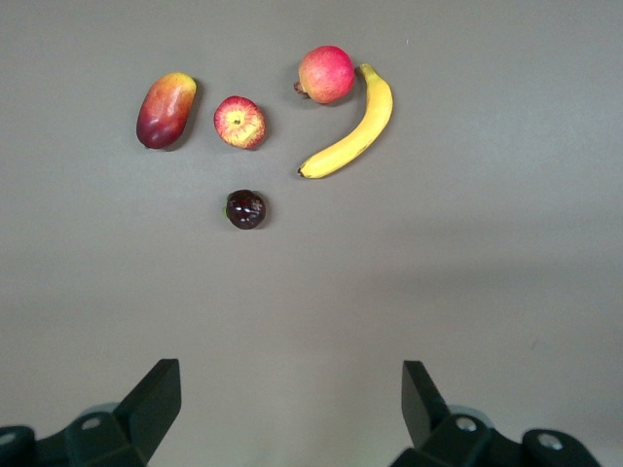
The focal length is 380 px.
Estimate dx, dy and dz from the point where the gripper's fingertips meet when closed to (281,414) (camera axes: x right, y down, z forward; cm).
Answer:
(-4.7, 24.8, 49.2)

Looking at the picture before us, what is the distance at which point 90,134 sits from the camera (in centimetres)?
60.1

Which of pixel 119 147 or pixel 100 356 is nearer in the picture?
pixel 119 147

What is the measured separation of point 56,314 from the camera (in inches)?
25.38

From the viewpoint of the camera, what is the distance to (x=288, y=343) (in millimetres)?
638

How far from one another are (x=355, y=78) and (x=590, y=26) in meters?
0.351

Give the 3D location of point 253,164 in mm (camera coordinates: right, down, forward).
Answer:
(-97, -116, 600)

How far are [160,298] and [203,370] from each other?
146 millimetres

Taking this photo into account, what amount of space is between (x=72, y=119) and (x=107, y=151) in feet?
0.242

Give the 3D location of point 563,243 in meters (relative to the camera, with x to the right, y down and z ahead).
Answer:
(0.396, 0.010, 0.596)

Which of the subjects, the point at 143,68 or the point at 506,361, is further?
the point at 506,361

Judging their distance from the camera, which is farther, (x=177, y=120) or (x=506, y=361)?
(x=506, y=361)

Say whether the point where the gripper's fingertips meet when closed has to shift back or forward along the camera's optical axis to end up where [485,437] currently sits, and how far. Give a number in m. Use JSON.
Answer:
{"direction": "back", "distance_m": 0.065}

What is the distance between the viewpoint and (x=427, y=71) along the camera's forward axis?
0.570 meters

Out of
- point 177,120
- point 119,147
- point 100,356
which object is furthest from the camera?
point 100,356

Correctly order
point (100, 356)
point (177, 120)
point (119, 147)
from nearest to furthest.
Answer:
point (177, 120)
point (119, 147)
point (100, 356)

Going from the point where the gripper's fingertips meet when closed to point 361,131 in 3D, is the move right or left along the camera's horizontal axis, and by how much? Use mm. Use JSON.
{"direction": "right", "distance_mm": 79}

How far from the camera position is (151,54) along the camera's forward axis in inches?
22.90

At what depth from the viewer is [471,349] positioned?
0.627 m

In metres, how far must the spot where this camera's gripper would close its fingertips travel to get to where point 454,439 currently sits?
0.081

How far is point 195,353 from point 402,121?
51.5cm

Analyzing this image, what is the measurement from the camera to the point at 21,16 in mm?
580

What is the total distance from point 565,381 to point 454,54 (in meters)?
0.564

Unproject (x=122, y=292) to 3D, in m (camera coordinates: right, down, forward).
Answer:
(-0.326, 0.093, 0.636)

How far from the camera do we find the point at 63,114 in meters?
0.598

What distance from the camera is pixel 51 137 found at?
60.3 cm

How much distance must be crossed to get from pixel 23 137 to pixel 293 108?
0.439 meters
